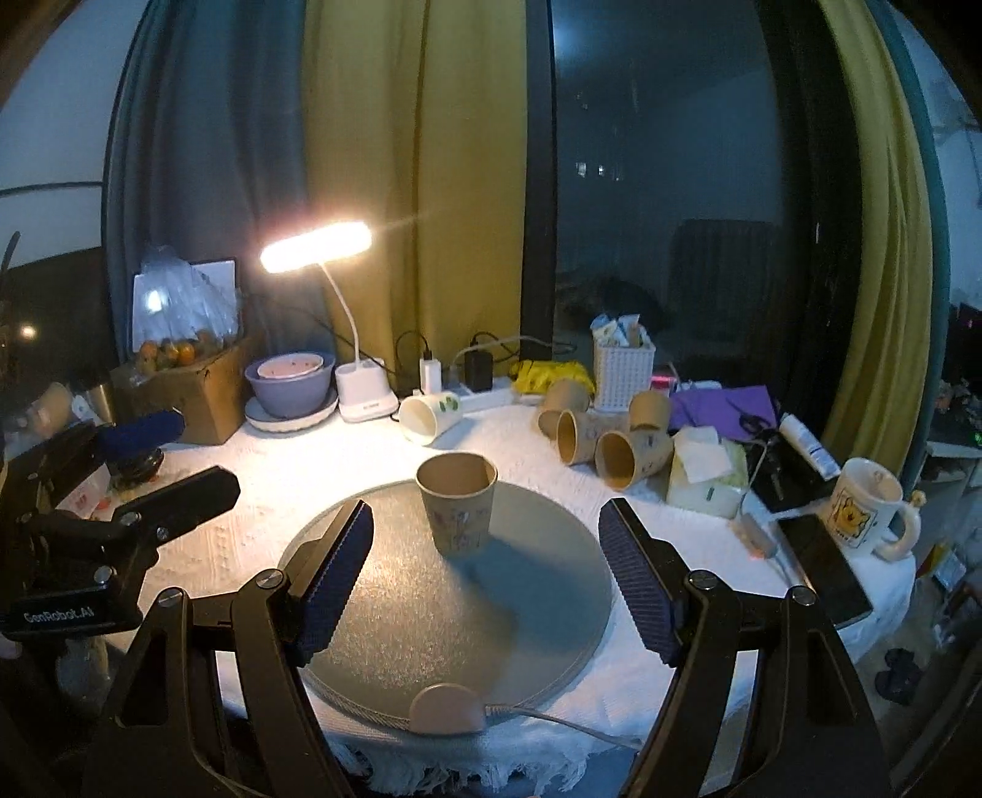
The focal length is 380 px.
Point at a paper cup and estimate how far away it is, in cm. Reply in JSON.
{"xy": [458, 504], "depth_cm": 29.8}
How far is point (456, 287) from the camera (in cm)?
61.5
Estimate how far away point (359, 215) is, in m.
0.518
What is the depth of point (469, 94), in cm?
44.3
